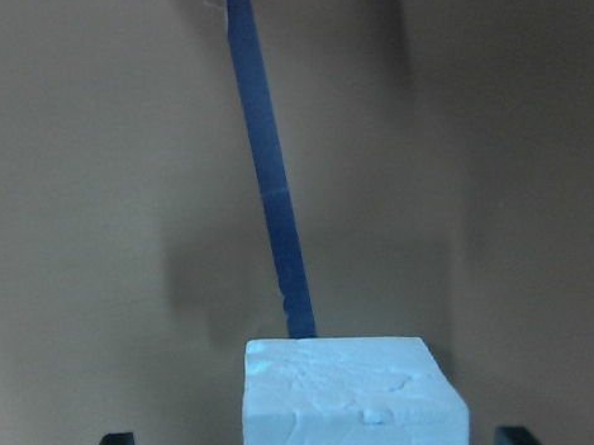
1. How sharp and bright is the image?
The image is rather soft and dimly lit, with muted colours.
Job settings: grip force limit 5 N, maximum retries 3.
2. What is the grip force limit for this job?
5 N
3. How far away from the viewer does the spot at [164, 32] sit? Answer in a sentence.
In camera coordinates, the spot at [164, 32] has a depth of 19.1 cm.
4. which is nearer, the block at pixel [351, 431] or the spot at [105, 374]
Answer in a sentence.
Between the spot at [105, 374] and the block at pixel [351, 431], the nearer to the camera turns out to be the block at pixel [351, 431].
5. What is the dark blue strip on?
The dark blue strip is on the grey surface.
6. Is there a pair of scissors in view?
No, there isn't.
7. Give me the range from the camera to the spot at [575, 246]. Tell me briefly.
The camera depth at the spot at [575, 246] is 20.6 cm.
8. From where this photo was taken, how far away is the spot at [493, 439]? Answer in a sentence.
The image puts the spot at [493, 439] at a depth of 21.5 cm.
